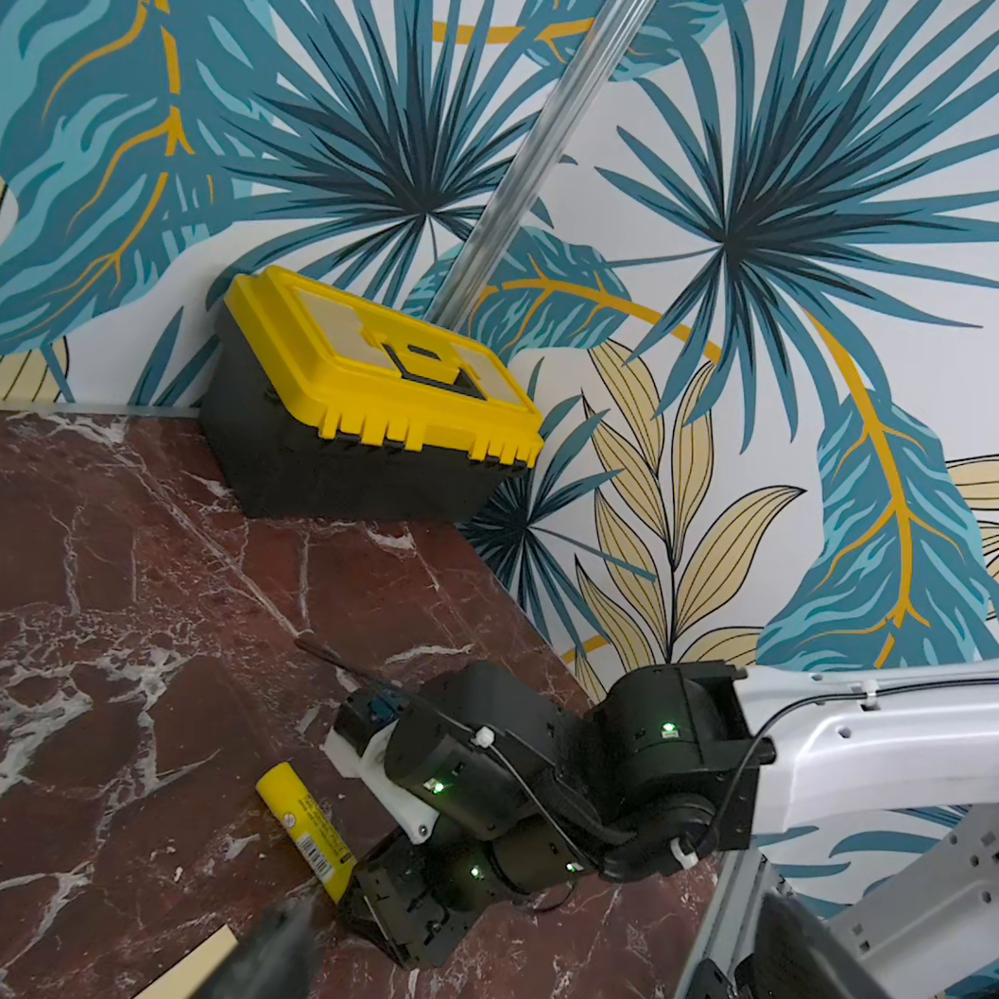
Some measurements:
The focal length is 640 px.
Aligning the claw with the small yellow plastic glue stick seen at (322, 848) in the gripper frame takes 14 cm left and 27 cm down.
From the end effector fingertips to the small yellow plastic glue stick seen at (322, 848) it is 39 cm.
